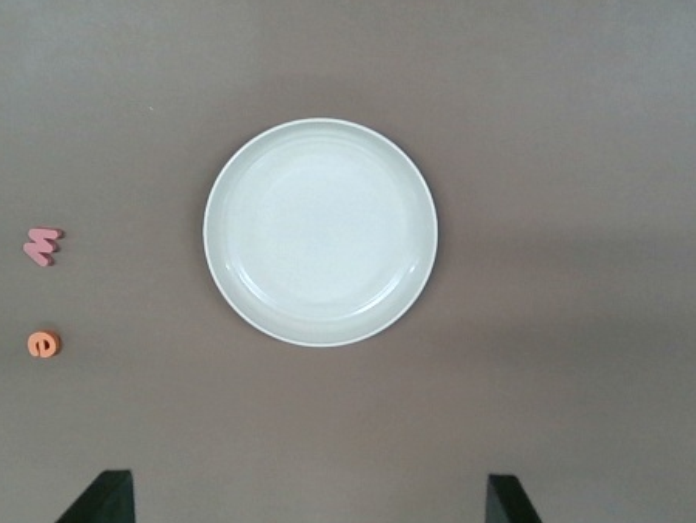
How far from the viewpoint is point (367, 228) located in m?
0.530

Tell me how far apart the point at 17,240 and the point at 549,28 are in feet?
1.625

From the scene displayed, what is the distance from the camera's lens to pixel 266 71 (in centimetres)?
50.1

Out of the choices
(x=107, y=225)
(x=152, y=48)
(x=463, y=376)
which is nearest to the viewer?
(x=152, y=48)

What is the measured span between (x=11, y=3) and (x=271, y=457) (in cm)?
46.0

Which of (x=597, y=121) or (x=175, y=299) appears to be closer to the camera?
(x=597, y=121)

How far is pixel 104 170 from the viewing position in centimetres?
51.9

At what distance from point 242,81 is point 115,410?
0.333m

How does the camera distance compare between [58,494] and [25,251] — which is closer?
[25,251]

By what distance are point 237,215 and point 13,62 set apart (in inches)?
8.73

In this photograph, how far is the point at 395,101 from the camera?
0.508 m

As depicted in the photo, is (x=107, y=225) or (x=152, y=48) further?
(x=107, y=225)

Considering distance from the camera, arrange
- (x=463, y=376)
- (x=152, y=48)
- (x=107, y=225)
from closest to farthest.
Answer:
(x=152, y=48), (x=107, y=225), (x=463, y=376)

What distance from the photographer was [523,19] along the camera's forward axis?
49.3cm

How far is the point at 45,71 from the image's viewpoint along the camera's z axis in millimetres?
499

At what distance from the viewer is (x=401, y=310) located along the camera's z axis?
53.1cm

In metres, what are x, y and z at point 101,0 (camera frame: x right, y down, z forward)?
(-0.199, -0.211, 0.486)

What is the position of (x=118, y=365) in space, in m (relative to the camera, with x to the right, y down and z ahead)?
(-0.217, 0.099, 0.565)

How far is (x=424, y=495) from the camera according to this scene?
0.604 meters

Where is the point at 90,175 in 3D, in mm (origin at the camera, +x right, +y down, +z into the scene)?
(-223, -74, 520)

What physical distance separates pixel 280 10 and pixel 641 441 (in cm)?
53.0

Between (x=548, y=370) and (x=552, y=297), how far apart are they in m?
0.073

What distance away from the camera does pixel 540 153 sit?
20.50 inches
